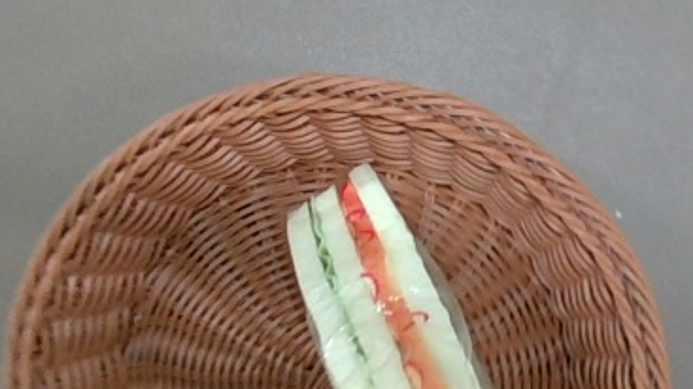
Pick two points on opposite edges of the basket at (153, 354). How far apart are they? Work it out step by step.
True size ≈ 28.8 cm
Opposite edges: (6, 383), (669, 383)
Size in the image = 669 - 6 = 663 px
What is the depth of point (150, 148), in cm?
30.4
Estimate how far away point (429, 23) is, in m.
0.35
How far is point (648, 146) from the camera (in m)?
0.36
